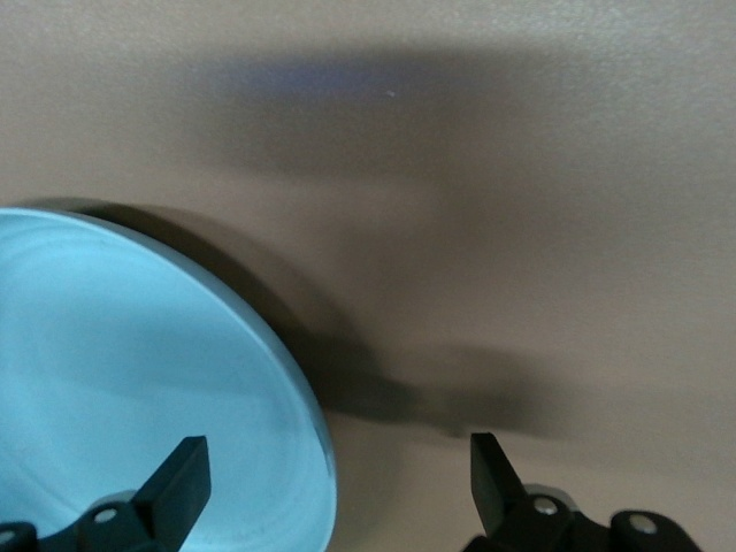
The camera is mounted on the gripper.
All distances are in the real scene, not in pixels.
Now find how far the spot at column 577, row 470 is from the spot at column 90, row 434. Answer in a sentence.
Taking depth into account, the spot at column 90, row 434 and the spot at column 577, row 470 are 21.8 cm apart.
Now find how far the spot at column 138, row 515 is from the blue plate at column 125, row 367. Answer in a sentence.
Taking depth into account, the blue plate at column 125, row 367 and the spot at column 138, row 515 are 9.9 cm apart.
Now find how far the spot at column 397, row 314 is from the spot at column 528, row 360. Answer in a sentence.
Taking depth into account, the spot at column 528, row 360 and the spot at column 397, row 314 are 4.8 cm apart.
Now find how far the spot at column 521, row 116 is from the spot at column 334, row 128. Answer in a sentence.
Taking depth into account, the spot at column 334, row 128 and the spot at column 521, row 116 are 5.4 cm apart.
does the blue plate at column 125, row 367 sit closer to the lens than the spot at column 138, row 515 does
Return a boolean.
false
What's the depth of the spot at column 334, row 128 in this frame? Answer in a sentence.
The spot at column 334, row 128 is at a depth of 13.5 cm.
